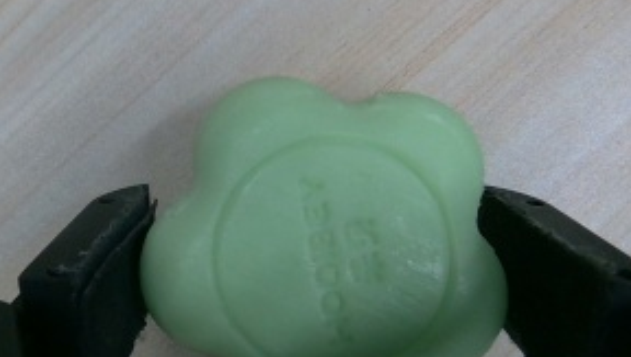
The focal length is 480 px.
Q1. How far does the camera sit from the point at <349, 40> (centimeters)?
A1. ~11.5 centimetres.

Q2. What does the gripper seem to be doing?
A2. It seems to be grasping a scalloped, soap-like object, either to pick it up or to put it down.

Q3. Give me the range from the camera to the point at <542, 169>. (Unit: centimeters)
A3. ~11.9 centimetres.

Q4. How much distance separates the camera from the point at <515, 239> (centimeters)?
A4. ~8.5 centimetres.

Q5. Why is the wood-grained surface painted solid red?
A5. It isn't red; the surface is a pale, light wood tone.

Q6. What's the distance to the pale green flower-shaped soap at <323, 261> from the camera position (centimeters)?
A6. ~7.1 centimetres.

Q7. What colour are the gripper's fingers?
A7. The gripper's fingers are black.

